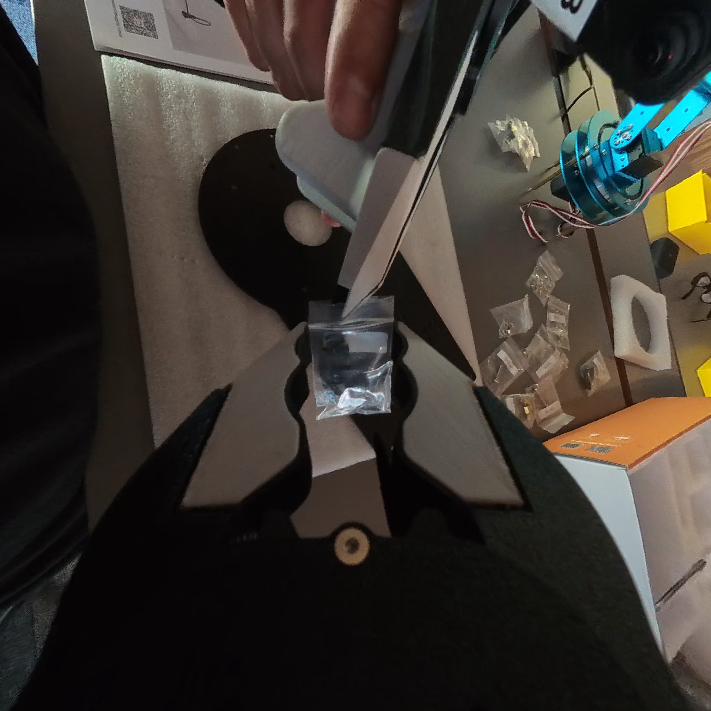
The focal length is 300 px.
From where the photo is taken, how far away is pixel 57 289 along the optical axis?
15.5 centimetres

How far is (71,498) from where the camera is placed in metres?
0.175

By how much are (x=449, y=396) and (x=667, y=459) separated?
14.77 inches

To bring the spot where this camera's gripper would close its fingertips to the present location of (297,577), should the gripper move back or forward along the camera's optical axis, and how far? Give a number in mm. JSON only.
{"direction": "back", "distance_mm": 105}

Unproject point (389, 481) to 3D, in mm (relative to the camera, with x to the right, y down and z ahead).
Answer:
(28, 106, 249)

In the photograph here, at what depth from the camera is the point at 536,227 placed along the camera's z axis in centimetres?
38.1

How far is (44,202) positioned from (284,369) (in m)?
0.168

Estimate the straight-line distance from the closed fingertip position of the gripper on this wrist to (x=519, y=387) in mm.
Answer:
260

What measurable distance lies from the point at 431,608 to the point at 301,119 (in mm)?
147

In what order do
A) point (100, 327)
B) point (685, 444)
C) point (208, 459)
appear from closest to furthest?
point (208, 459) → point (100, 327) → point (685, 444)

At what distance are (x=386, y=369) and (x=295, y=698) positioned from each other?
110mm

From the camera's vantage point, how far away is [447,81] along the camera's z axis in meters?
0.087

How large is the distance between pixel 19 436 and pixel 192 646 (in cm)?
16.1

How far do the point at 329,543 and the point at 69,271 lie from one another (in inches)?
8.05

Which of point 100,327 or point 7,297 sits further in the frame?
point 100,327

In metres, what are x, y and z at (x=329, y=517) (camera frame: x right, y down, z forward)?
(-0.020, 0.123, 0.227)

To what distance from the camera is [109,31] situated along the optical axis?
20.7 cm

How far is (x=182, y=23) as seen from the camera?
229 mm

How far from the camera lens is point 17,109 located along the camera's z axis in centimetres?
15.0

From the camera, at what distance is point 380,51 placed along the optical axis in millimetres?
95

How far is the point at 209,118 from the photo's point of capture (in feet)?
0.742

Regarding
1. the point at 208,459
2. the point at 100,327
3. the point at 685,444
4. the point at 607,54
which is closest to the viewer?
the point at 208,459

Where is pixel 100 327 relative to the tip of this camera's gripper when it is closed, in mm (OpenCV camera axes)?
(-156, -2, 31)

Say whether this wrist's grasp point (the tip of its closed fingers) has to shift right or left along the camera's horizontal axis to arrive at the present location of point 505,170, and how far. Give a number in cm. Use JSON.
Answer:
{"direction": "right", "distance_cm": 18.7}

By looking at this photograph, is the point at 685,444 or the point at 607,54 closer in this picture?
the point at 607,54

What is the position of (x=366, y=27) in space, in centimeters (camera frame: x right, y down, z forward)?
(0.3, -10.1, 9.2)
